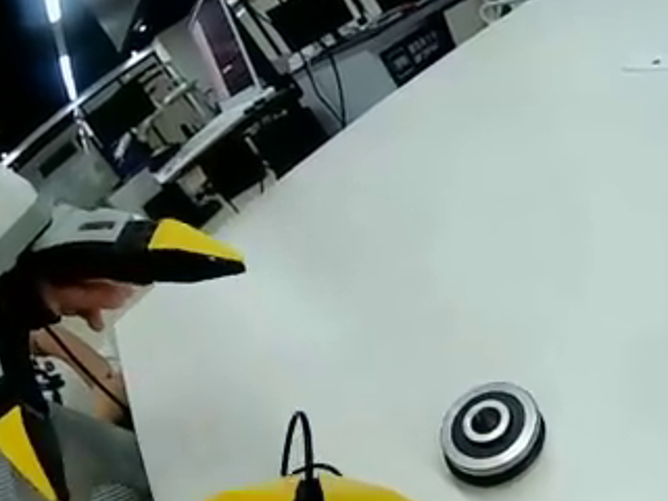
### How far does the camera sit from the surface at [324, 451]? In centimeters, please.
21

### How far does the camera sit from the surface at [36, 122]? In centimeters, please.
482

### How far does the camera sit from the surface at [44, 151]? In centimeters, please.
478

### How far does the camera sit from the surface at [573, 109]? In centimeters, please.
36

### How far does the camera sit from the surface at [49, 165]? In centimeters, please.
482

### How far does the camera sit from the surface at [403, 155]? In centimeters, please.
49

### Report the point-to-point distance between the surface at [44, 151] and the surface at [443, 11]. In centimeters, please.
511

